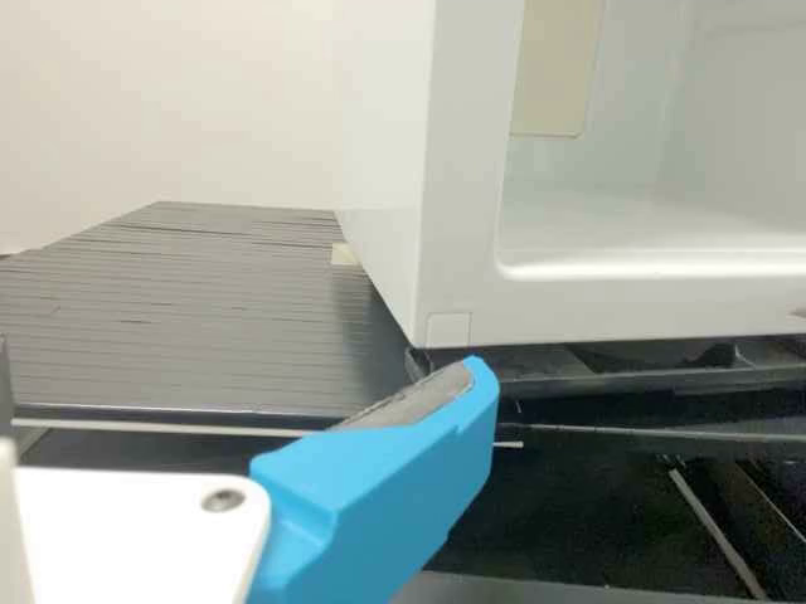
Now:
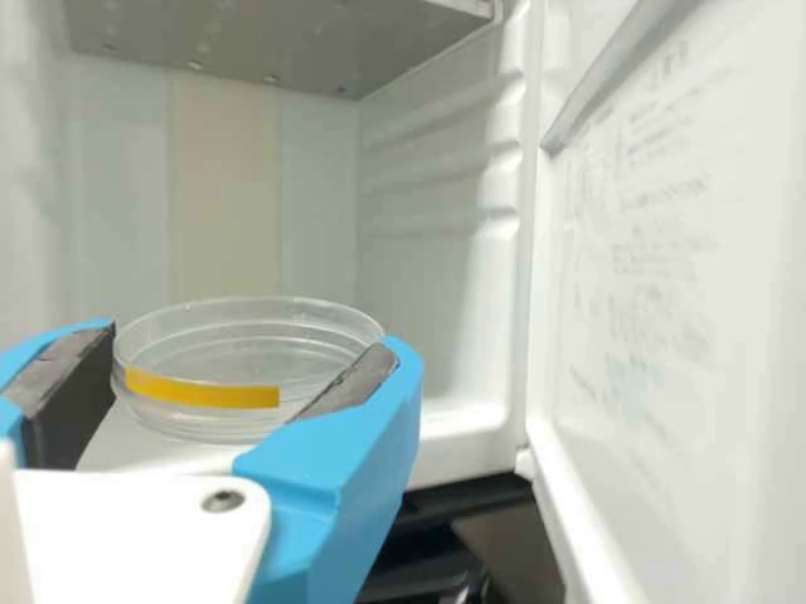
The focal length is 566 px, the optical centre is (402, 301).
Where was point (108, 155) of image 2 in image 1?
out of view
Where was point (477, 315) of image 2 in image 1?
out of view
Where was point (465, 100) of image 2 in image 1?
out of view
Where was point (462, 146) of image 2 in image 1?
out of view
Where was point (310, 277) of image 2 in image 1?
[634, 92]
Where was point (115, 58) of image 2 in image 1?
out of view
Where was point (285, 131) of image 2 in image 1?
out of view
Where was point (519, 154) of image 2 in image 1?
out of view
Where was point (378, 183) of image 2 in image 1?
out of view
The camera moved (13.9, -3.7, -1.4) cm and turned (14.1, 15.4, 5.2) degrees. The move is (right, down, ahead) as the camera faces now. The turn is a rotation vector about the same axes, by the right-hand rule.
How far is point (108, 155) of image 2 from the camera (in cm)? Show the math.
Match in image 1: out of view, so can't triangulate
Estimated depth ≈ 47.5 cm
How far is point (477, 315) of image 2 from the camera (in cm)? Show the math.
Match in image 1: out of view, so can't triangulate
Estimated depth ≈ 40.1 cm
